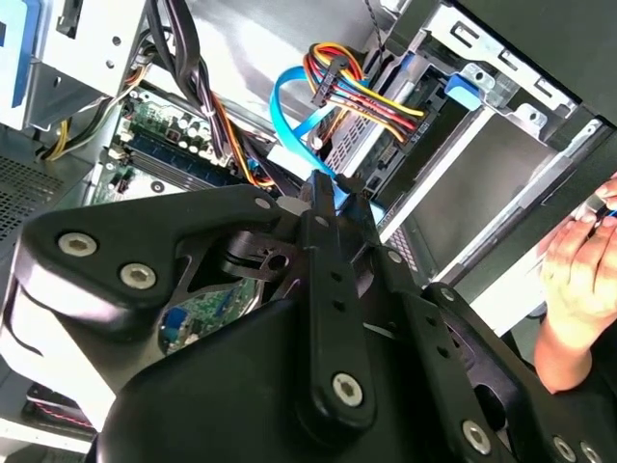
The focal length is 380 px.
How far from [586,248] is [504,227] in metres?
0.250

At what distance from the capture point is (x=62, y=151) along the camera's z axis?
32.0 cm

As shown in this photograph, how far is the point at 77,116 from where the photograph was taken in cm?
31.8

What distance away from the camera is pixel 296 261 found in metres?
0.105

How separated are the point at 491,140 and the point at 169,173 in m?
0.250

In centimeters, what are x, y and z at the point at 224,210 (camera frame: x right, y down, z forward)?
(-2.1, -0.5, 9.8)

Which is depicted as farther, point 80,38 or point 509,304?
point 509,304

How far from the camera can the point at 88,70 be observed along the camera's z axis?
0.521ft

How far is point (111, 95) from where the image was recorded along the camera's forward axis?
164 mm

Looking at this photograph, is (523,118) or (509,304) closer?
(523,118)

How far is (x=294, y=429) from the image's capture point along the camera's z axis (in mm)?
61

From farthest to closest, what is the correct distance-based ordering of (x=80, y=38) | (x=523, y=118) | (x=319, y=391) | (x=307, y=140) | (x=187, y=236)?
(x=307, y=140) > (x=523, y=118) > (x=80, y=38) > (x=187, y=236) > (x=319, y=391)

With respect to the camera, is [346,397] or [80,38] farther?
[80,38]

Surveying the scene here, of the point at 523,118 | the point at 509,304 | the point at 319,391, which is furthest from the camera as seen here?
the point at 509,304

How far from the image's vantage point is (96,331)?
2.62 inches

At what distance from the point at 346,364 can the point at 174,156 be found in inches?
11.35

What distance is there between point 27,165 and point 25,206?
0.169ft

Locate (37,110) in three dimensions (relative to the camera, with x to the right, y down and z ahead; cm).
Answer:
(-12.8, -5.6, 17.8)

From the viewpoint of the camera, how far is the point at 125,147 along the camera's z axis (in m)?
0.307

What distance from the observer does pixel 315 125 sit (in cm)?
28.8

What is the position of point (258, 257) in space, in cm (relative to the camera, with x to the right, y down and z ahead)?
(-1.4, 0.8, 10.9)
